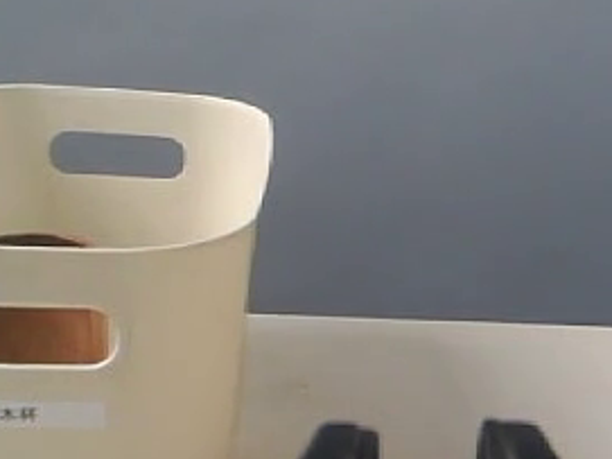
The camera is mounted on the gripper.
[request] Estimate the camera's range to the spot at pixel (x=14, y=457). (in inches) Return JSON.
[reply] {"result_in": 18.4}
[request] What distance is the spot at pixel (x=344, y=157) from the camera at? (in inches) Return JSON.
[reply] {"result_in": 40.1}
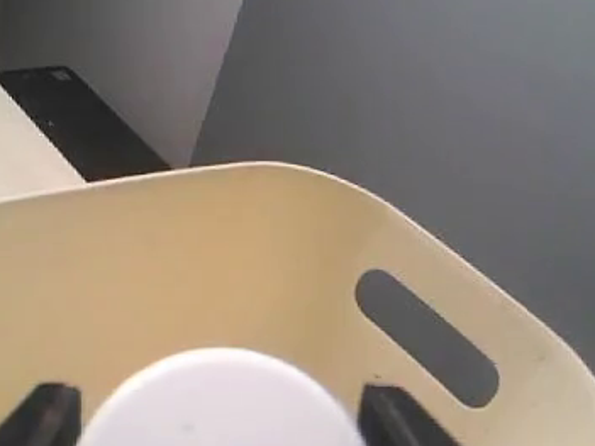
[request] Estimate the camera's range to the spot at pixel (x=558, y=33). (in inches) Return JSON.
[reply] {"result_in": 26.5}
[request] What distance is the spot at pixel (x=336, y=418) from the camera at? (in inches) Return JSON.
[reply] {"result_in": 3.7}
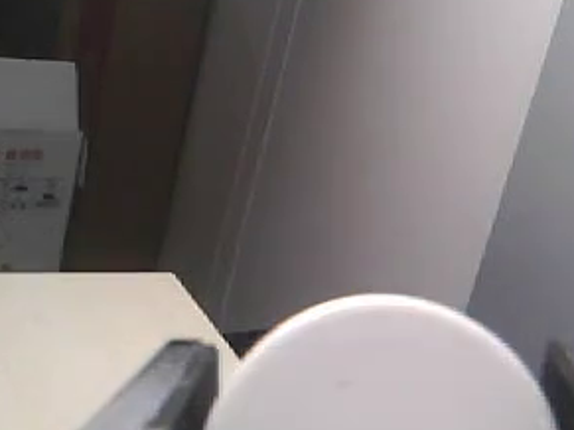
[request] Estimate the camera's range to the spot at pixel (x=277, y=279). (in inches) Return JSON.
[reply] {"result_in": 63.8}
[request] What distance is the spot at pixel (x=227, y=24) from the camera at? (in inches) Return JSON.
[reply] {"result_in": 73.0}
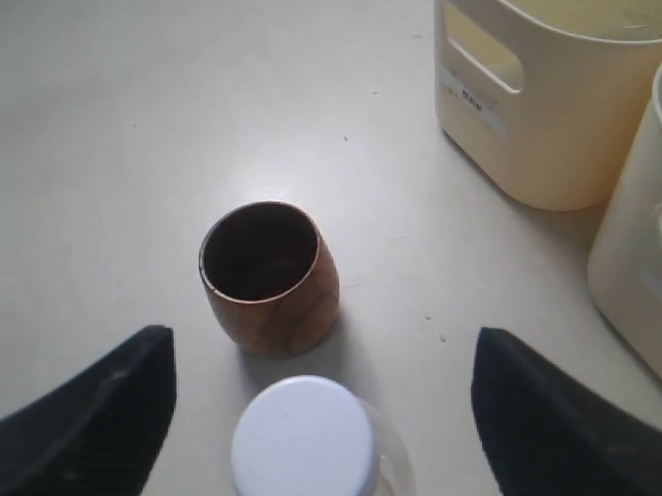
[request] Estimate the camera's range to the spot at pixel (x=229, y=443). (in inches) Return JSON.
[reply] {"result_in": 11.4}
[request] What distance is the spot at pixel (x=391, y=236) from the camera at? (in inches) Return JSON.
[reply] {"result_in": 14.3}
